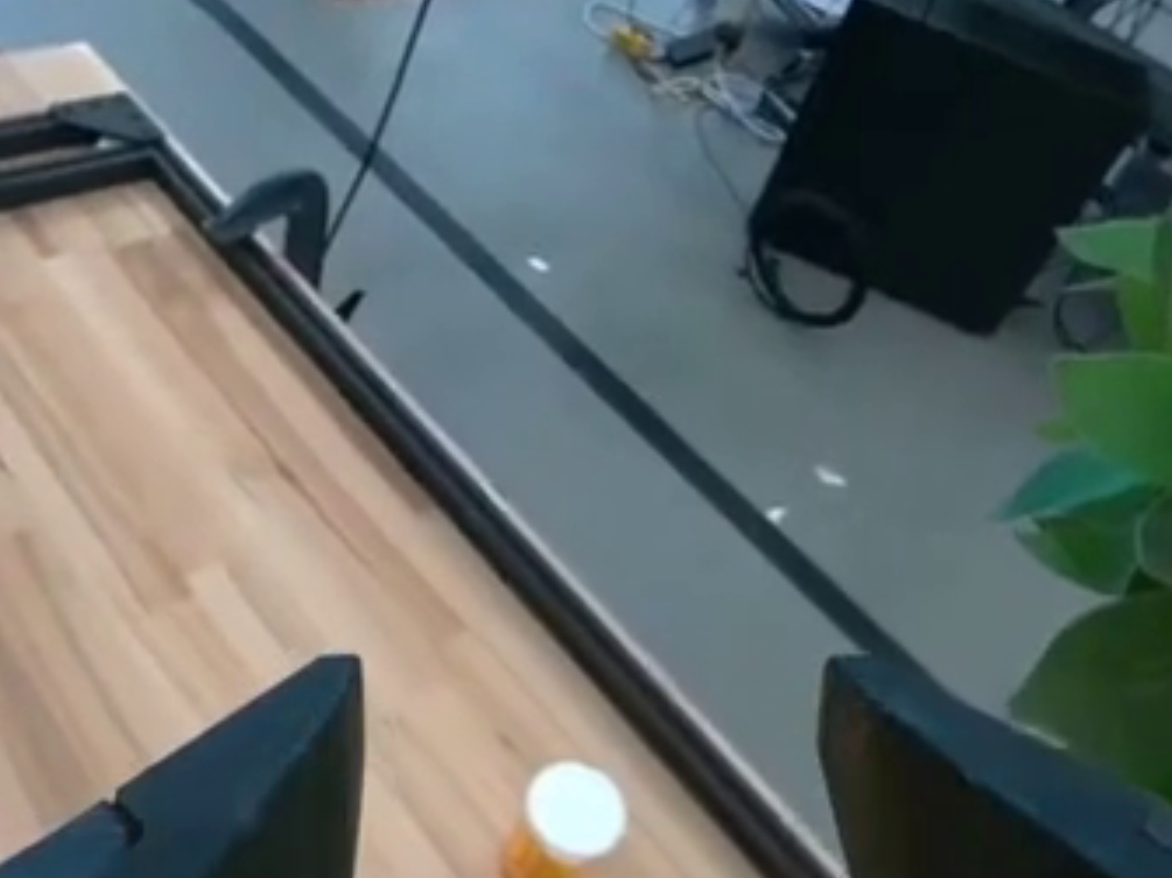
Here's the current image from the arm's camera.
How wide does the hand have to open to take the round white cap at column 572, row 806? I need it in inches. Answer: roughly 1.7 in
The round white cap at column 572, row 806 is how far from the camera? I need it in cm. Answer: roughly 50.0 cm
